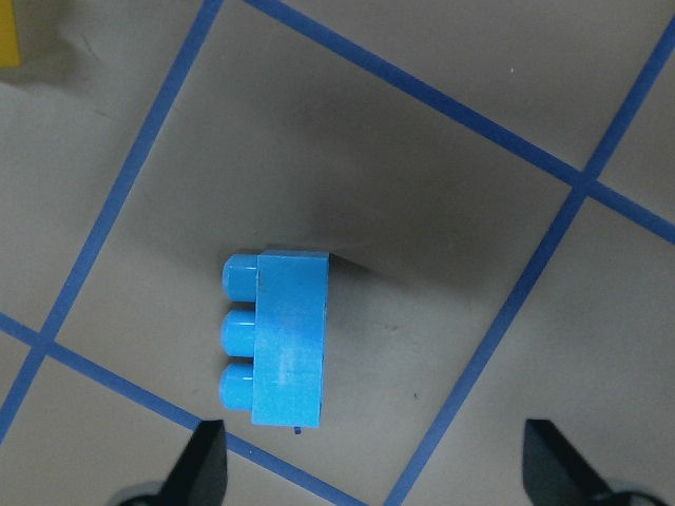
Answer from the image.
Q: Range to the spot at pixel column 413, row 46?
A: 27.2 cm
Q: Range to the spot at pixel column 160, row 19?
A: 27.1 cm
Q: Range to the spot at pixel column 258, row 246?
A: 28.5 cm
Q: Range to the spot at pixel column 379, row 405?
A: 29.5 cm
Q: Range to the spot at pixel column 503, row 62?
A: 27.3 cm
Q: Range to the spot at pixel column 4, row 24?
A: 26.4 cm
